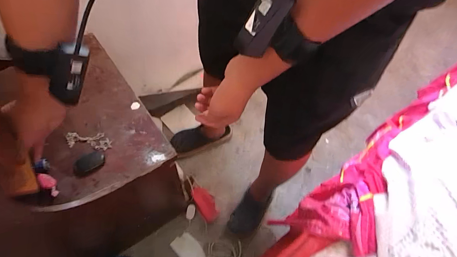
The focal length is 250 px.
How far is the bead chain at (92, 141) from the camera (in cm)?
51.9
